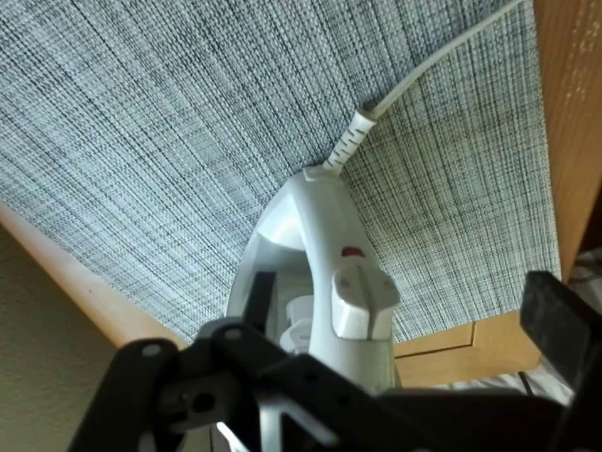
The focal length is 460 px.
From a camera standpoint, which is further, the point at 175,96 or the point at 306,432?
the point at 175,96

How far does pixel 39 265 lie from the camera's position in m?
0.35

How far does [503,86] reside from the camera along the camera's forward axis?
0.867 feet

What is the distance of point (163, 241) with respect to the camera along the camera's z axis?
33.9 cm

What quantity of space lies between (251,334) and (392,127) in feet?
0.65

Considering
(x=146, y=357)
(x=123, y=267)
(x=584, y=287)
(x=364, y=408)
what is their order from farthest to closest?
(x=584, y=287)
(x=123, y=267)
(x=146, y=357)
(x=364, y=408)

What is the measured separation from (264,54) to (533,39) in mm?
145

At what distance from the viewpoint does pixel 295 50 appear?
0.25m

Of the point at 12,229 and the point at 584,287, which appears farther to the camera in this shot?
the point at 584,287

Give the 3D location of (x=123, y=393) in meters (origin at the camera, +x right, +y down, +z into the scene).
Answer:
(-0.036, 0.034, 0.094)

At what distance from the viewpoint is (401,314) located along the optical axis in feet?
1.38

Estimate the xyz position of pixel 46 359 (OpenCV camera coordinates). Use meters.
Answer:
(-0.225, 0.118, 0.413)

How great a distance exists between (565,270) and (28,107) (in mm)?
410

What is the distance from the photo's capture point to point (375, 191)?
31.4 centimetres

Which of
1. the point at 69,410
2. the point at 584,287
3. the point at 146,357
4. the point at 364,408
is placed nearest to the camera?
the point at 364,408

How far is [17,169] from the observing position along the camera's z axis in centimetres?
28.8

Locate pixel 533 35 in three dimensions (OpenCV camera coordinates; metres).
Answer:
(0.125, -0.102, 0.244)

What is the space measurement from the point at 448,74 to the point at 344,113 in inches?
2.44

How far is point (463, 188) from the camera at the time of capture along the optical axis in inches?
12.45

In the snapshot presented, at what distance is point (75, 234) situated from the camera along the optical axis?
328 millimetres

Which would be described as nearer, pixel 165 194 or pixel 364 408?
pixel 364 408

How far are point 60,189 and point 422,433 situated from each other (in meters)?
0.29

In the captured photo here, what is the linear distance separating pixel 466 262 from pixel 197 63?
0.836ft
